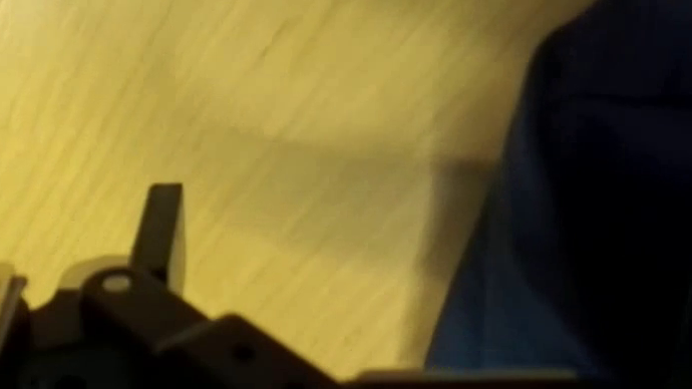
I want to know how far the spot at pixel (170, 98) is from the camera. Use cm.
20.1 cm

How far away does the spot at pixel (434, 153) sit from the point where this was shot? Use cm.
19.2 cm

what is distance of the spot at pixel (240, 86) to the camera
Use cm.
19.4 cm

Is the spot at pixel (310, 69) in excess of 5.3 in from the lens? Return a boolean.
true

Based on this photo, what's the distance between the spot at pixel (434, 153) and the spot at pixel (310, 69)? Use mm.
38 mm

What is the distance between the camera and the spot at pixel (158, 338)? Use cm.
9.9 cm

